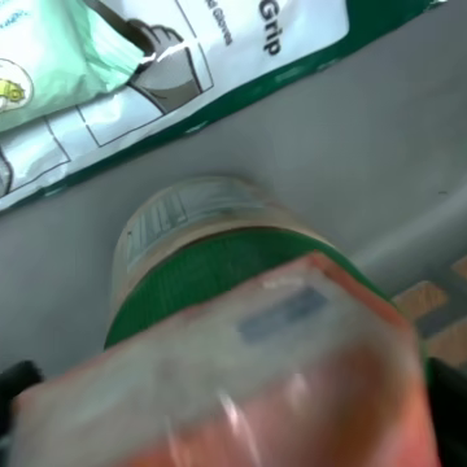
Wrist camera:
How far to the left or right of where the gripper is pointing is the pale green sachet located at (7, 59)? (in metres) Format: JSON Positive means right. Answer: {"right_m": -0.050}
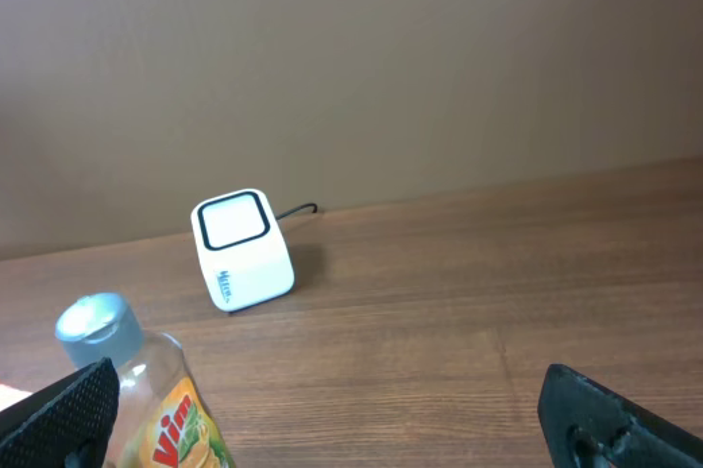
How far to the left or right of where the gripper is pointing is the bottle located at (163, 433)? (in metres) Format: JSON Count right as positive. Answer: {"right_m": -0.079}
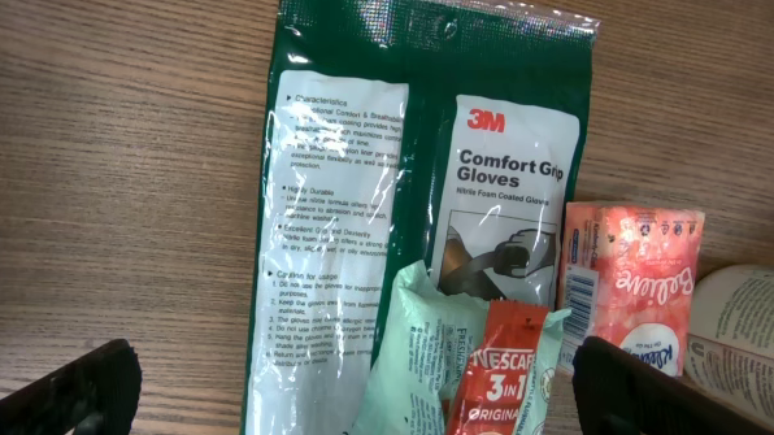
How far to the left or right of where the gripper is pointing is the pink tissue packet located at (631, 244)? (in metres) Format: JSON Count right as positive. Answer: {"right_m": 0.108}
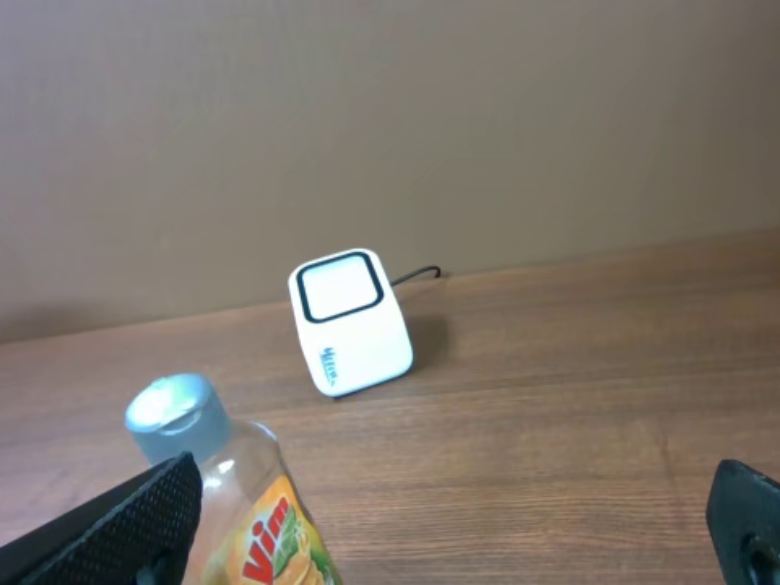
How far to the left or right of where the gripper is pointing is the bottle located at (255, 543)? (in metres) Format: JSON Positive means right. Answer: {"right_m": -0.079}
